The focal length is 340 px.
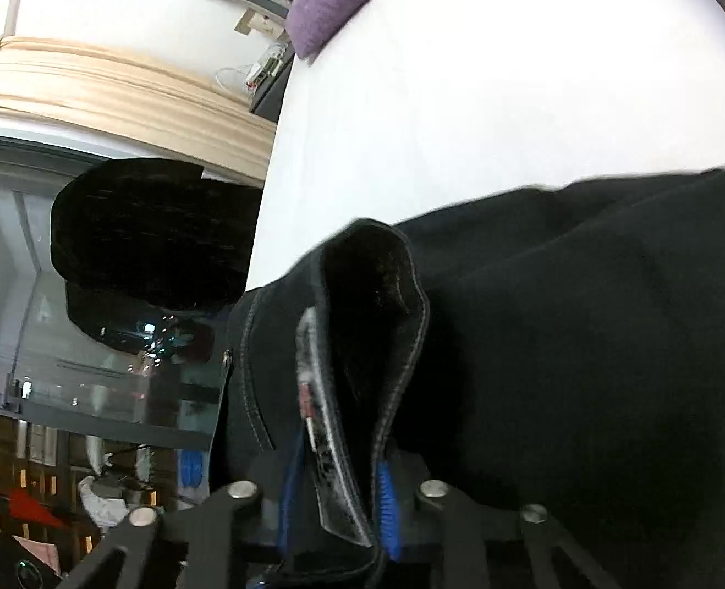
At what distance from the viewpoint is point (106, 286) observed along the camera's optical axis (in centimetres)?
86.9

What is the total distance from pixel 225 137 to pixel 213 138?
61 millimetres

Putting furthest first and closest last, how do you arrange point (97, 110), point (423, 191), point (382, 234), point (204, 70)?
point (204, 70) > point (97, 110) > point (423, 191) > point (382, 234)

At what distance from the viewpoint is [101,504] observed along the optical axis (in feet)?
4.698

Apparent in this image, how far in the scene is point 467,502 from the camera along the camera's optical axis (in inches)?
2.71

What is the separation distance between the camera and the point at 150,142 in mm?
1179

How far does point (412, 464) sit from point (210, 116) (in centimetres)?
176.3

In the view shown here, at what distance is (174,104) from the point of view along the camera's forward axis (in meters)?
1.272

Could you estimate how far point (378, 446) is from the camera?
0.312 ft

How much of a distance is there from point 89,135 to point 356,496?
1716 millimetres

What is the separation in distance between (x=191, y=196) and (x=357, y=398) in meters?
1.118

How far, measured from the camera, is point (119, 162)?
0.885 metres

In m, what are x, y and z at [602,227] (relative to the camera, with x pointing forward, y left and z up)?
(0.108, -0.095, 0.029)

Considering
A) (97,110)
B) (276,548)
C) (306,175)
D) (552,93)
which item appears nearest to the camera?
(276,548)

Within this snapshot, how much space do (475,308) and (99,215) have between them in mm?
1123

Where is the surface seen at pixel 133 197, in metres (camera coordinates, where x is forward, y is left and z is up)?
(0.886, 0.724, 0.341)

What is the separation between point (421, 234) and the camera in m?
0.191

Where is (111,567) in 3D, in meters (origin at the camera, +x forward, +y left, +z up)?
(0.038, 0.052, -0.055)

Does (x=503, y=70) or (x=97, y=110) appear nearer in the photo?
(x=503, y=70)

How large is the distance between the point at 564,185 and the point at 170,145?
157.4 centimetres

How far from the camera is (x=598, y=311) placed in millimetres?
99

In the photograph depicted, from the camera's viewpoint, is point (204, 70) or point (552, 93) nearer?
point (552, 93)
